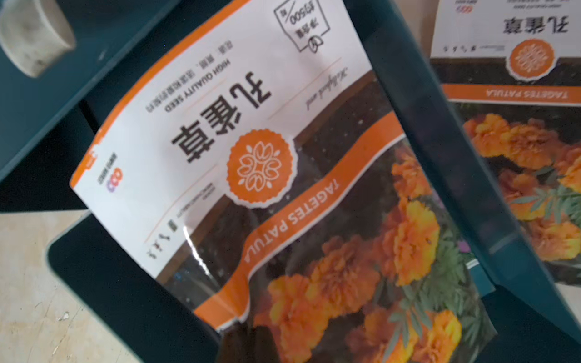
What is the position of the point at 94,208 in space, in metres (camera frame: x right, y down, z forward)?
(-0.060, 0.008, 0.085)

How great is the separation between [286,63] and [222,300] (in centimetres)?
7.2

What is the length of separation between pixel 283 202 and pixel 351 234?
2.7cm

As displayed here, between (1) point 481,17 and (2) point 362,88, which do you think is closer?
(2) point 362,88

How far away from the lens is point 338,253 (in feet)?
0.355

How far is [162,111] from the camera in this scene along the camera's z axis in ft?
0.280

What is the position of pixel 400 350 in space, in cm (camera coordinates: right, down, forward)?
(3.8, 5.6, 11.7)

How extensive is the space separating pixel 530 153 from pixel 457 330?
0.146 meters

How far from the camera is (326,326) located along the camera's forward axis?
10.6 cm

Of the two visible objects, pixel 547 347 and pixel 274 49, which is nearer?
pixel 274 49

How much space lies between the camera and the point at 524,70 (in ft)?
0.757

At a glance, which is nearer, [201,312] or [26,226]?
[201,312]

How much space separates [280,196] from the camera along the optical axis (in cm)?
10.0

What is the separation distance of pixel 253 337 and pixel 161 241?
38 mm

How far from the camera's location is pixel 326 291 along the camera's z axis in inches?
4.18

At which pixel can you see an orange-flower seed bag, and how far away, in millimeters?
(533, 156), 224 millimeters

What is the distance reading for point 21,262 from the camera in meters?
0.272

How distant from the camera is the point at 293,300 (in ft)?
0.335
